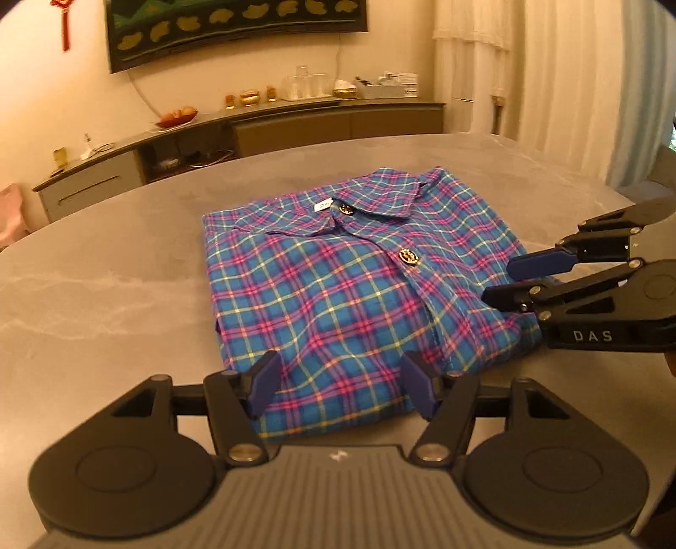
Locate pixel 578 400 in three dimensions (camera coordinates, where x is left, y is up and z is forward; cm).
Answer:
(-16.5, -7.9, 16.1)

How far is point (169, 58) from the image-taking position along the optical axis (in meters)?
1.185

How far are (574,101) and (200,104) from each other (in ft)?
6.794

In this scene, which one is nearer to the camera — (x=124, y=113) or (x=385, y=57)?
(x=124, y=113)

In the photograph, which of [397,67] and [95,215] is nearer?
[95,215]

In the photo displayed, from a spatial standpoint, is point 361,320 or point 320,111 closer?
point 361,320

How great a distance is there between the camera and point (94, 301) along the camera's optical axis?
24.3cm

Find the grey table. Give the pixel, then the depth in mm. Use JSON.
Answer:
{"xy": [105, 303], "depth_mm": 241}

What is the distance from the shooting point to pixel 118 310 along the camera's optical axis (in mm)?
234

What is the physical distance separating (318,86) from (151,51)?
99.6cm

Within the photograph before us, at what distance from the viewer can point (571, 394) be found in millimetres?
166

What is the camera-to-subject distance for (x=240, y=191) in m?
0.415

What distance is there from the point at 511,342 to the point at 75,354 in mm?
337

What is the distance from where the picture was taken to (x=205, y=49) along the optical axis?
4.061 feet

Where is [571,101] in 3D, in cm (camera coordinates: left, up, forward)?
(-123.0, 99.2, 110.4)

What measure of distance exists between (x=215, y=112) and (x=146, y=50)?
1.921 feet

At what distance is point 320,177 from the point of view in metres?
0.441

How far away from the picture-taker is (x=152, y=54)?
1080mm

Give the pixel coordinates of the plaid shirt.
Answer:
(350, 287)
